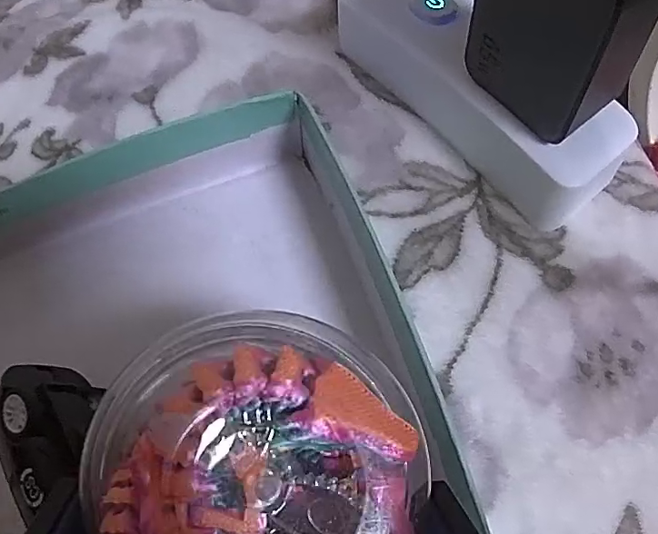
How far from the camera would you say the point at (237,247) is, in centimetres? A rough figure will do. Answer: 18
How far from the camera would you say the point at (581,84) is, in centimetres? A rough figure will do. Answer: 13
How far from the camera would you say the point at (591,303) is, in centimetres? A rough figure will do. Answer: 17
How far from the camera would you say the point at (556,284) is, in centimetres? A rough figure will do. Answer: 17
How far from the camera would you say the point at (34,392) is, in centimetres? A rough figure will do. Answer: 12
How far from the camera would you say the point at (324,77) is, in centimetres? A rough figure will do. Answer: 21
